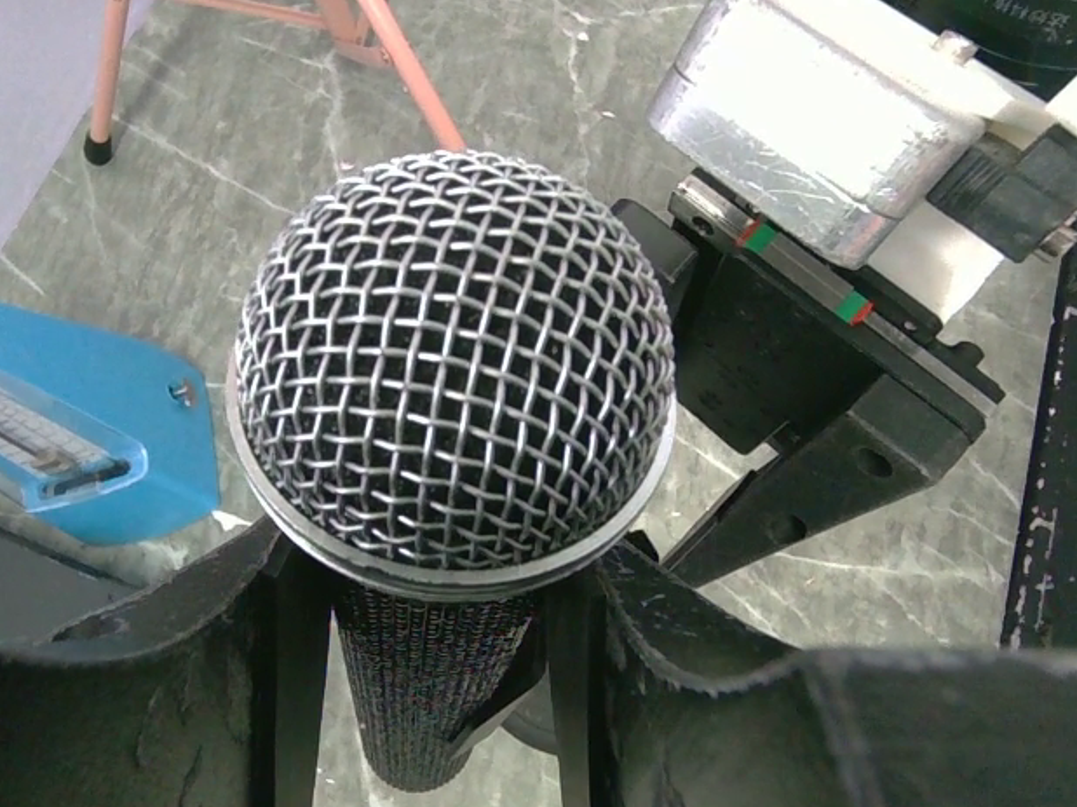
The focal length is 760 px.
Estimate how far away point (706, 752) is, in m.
0.05
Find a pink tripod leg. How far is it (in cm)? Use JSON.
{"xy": [391, 35], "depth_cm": 39.9}
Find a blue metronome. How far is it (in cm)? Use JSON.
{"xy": [58, 405], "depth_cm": 37.0}
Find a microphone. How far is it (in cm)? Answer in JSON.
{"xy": [452, 384], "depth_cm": 7.7}
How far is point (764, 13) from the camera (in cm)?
10.3
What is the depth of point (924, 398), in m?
0.14
